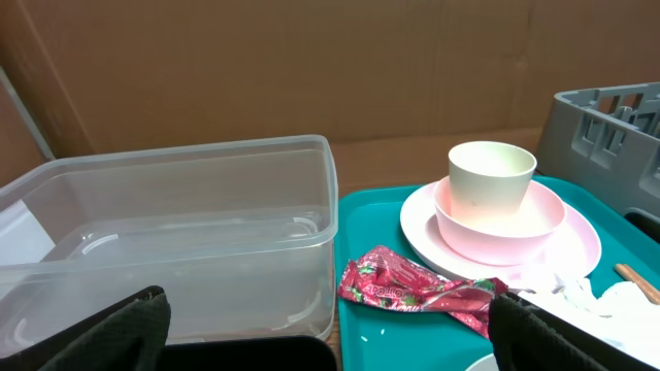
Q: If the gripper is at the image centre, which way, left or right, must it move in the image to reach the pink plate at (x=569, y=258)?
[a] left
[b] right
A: [b]
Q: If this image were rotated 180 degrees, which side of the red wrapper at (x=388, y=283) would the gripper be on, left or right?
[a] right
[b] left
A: [a]
